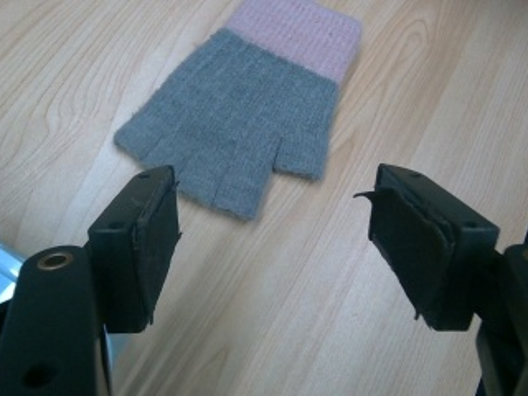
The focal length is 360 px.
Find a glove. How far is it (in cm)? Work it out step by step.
Location: (231, 122)
Edge pixels: (199, 48), (324, 163)
Size in the image = √((324 − 199)² + (163 − 48)²) = 170 px
True size ≈ 10.5 cm
Distance = focal length × true size / size in the image = 360 × 10.5 / 170 = 22.2 cm
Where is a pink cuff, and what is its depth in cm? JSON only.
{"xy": [311, 35], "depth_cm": 22.7}
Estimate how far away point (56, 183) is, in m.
0.20
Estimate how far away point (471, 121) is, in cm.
24.0
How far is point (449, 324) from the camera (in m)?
0.08
